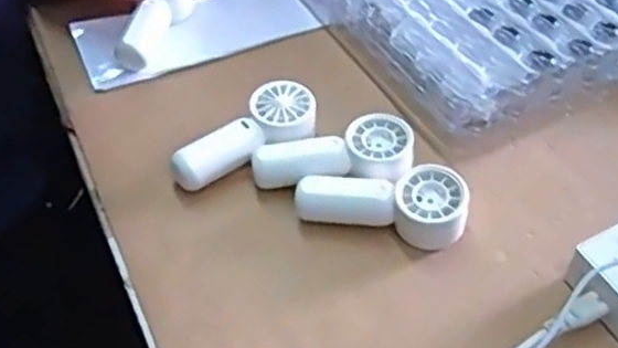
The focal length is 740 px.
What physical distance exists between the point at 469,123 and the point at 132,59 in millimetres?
268

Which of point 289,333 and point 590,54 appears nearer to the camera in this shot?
point 289,333

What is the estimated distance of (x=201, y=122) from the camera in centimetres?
55.8

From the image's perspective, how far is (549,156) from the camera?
1.752ft

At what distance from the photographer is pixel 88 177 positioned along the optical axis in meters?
0.528

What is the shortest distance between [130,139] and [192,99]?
0.194ft

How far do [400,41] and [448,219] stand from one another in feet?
0.534

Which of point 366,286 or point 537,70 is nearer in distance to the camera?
point 366,286

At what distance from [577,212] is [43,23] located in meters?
0.458

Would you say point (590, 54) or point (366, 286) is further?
point (590, 54)

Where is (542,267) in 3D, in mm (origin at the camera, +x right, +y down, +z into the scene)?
(150, 60, 466)

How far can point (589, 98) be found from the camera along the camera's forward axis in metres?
0.561

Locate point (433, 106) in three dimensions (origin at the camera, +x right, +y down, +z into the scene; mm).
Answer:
(90, -49, 526)

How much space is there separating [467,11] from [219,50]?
207 millimetres

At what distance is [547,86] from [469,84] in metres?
0.059

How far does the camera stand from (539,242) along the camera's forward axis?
19.00 inches

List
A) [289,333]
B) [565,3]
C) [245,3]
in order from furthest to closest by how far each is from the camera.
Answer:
[245,3] > [565,3] > [289,333]

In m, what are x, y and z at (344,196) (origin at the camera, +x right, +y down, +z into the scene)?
(0.024, 0.014, 0.475)

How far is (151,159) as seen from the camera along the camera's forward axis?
21.01 inches

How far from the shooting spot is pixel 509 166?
1.739ft

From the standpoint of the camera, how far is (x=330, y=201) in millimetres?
480

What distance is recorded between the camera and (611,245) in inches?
17.17

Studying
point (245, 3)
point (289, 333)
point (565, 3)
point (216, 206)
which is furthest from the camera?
point (245, 3)
